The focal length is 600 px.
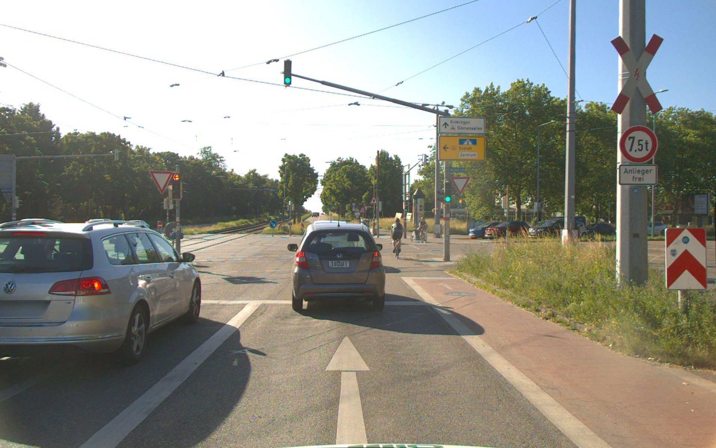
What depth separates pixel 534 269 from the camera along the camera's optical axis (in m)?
13.4

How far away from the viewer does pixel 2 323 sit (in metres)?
5.64

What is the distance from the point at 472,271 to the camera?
1730 centimetres

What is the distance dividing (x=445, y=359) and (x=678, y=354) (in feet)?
9.17

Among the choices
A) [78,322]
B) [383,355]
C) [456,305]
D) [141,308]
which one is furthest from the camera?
[456,305]

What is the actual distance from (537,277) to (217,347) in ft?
21.1

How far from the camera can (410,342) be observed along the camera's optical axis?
804 centimetres

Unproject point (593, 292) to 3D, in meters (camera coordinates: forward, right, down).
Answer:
(9.46, 3.60, 1.08)

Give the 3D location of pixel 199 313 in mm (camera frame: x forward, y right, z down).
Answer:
(9478, -2590, 1399)

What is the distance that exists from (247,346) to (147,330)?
1.31 m

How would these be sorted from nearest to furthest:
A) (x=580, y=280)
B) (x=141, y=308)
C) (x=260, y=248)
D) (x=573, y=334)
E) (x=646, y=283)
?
(x=141, y=308)
(x=646, y=283)
(x=573, y=334)
(x=580, y=280)
(x=260, y=248)

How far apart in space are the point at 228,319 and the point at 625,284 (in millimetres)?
6207

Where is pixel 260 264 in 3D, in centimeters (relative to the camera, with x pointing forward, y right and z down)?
(2219, -379, 156)

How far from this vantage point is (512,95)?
73.0m

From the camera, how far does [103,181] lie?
257 feet

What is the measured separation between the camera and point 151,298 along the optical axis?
696 centimetres

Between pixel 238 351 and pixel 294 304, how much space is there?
3.14m

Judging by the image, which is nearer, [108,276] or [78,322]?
[78,322]

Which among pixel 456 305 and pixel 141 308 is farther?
pixel 456 305

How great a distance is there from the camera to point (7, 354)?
18.6 feet

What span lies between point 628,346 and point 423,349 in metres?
2.66

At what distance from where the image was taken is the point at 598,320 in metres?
9.04

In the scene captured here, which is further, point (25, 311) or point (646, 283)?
point (646, 283)
